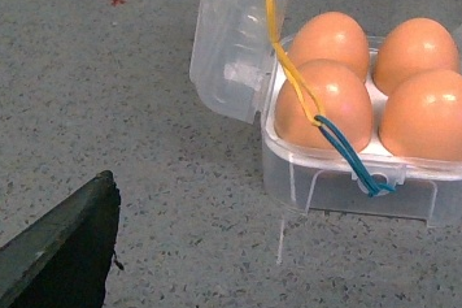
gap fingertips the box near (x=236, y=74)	102 mm
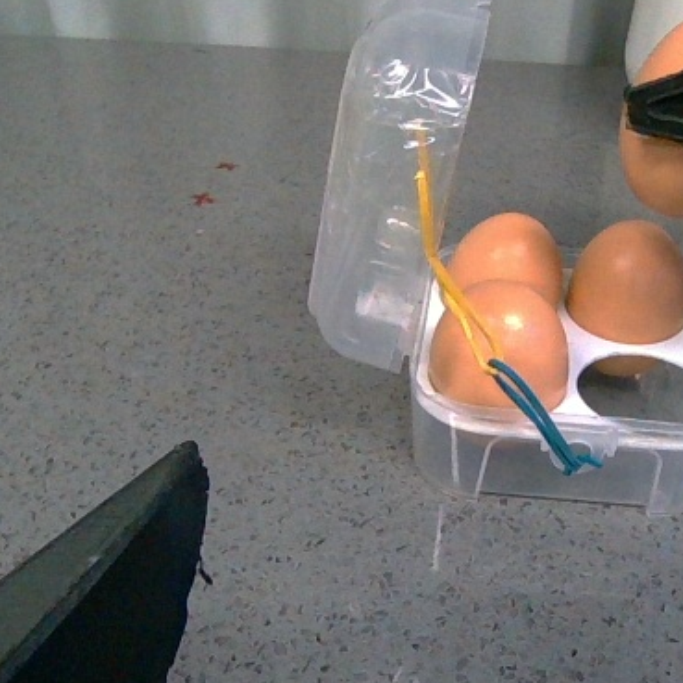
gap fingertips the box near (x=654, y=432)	116 mm
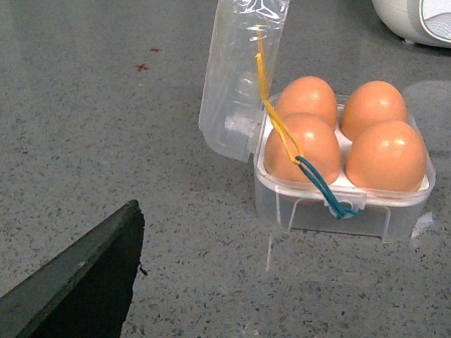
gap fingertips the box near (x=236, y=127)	102 mm
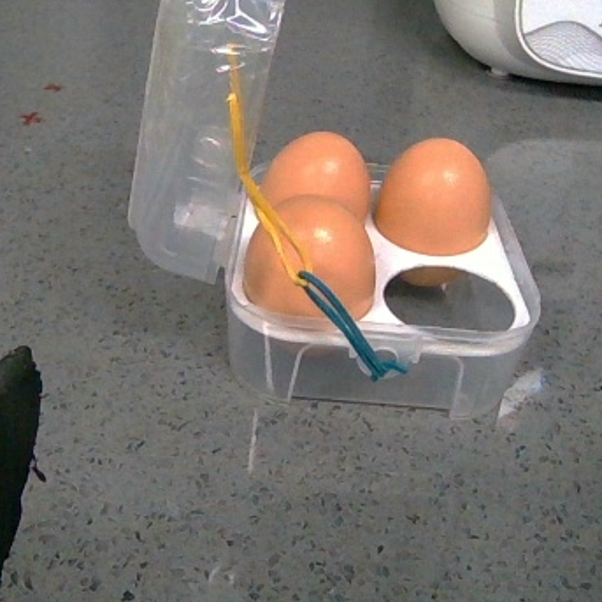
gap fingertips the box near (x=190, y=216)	102 mm
